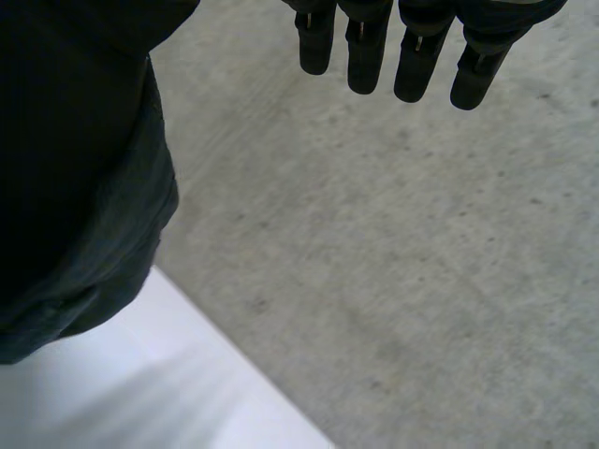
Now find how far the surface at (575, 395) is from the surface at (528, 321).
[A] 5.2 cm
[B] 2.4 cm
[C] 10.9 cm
C
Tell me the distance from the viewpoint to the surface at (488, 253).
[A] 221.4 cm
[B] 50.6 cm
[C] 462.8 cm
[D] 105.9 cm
B
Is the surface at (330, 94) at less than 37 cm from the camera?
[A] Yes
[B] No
B
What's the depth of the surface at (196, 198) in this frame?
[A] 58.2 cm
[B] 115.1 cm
A
